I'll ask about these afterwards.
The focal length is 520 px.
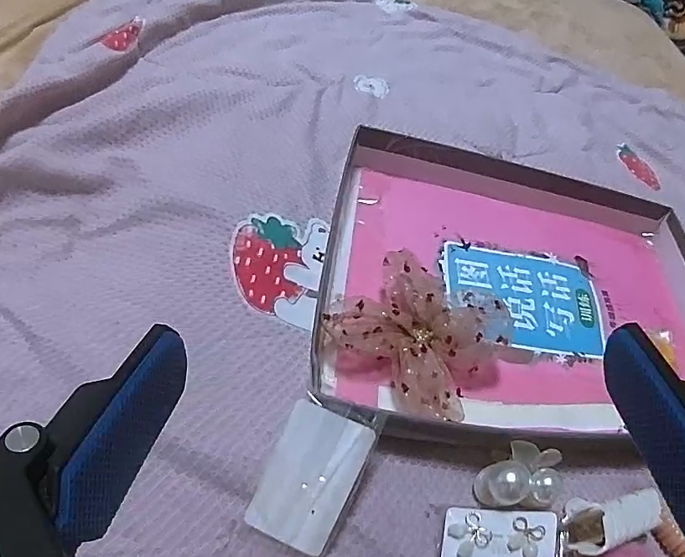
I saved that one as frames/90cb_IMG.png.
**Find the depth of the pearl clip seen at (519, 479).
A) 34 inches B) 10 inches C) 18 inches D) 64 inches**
B

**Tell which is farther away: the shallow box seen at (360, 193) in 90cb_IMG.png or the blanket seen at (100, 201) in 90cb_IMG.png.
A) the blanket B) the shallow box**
B

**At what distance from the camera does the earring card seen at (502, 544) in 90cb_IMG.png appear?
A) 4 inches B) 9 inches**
B

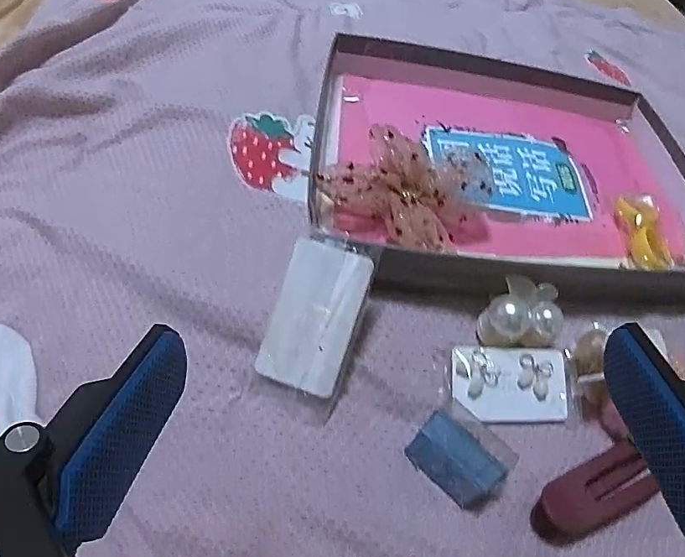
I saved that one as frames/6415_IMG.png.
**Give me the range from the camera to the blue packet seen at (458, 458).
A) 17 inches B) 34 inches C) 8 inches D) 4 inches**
C

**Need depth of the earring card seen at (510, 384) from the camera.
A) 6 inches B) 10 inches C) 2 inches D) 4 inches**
B

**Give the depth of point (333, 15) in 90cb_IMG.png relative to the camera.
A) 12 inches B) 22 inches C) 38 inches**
B

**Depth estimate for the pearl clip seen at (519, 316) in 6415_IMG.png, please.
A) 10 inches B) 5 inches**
A

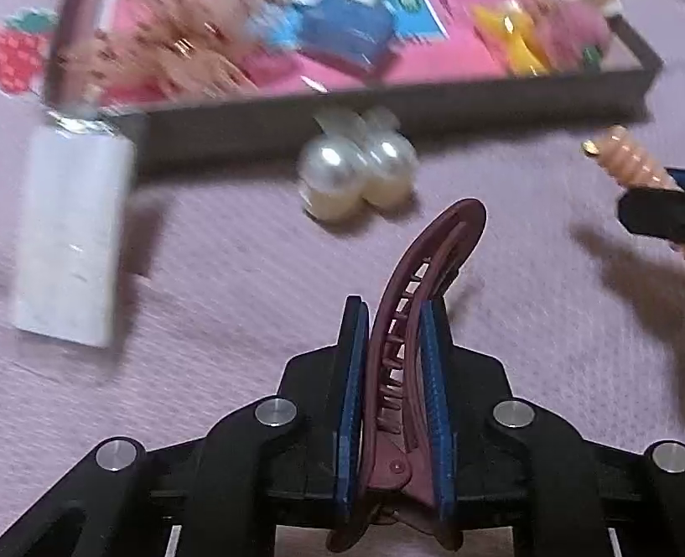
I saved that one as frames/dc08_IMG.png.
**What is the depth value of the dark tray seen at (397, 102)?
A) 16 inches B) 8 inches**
B

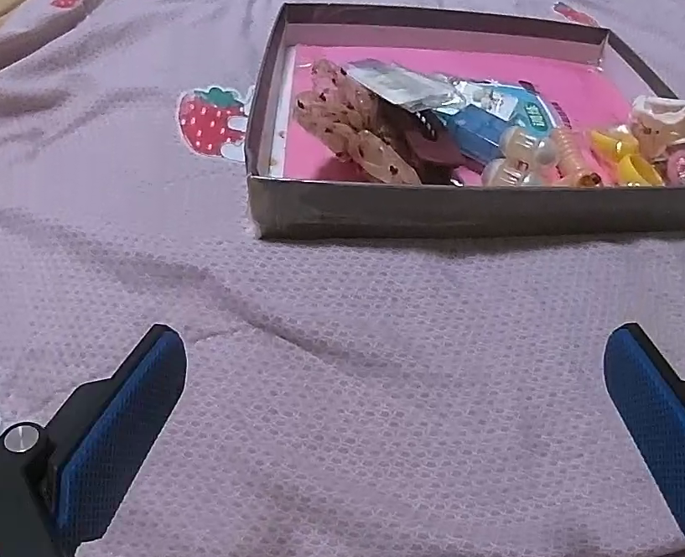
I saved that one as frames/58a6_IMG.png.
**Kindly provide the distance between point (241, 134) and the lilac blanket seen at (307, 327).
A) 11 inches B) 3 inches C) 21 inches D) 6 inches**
D

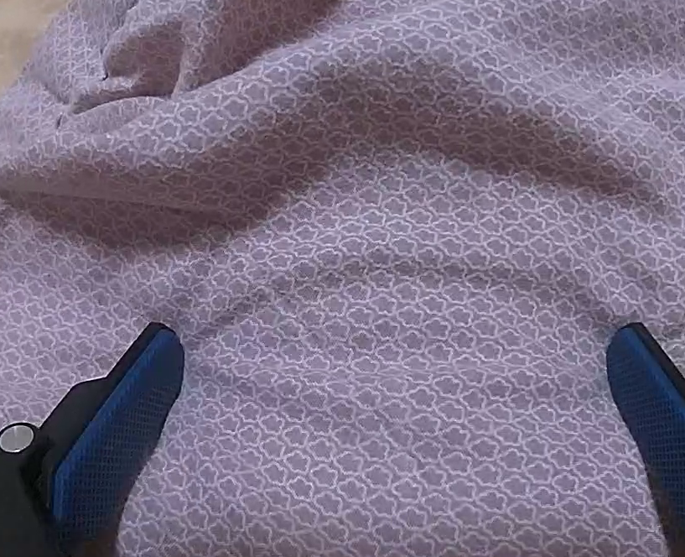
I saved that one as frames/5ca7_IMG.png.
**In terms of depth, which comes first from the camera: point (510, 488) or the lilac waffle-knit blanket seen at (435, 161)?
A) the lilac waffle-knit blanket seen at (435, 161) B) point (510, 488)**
B

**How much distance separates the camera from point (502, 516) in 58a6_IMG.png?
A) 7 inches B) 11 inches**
A

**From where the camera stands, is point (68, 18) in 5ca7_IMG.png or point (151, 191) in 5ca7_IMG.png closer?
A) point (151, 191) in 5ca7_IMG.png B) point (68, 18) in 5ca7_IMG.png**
A

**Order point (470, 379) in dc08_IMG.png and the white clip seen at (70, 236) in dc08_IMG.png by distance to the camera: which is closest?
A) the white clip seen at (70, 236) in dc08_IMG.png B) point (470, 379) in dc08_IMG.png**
B

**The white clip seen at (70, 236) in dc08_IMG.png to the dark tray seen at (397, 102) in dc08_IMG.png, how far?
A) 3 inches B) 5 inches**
B

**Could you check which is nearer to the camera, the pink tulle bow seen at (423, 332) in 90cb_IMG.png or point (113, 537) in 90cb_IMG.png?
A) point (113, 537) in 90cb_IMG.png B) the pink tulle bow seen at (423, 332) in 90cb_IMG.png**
A

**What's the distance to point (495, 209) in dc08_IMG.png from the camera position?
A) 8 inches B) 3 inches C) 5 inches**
A

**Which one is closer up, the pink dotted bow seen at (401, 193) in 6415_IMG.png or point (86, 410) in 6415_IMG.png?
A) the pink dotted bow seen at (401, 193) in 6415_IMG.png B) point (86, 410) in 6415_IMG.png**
B

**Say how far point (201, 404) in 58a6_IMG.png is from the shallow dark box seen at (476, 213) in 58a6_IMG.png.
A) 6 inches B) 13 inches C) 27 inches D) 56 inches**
A

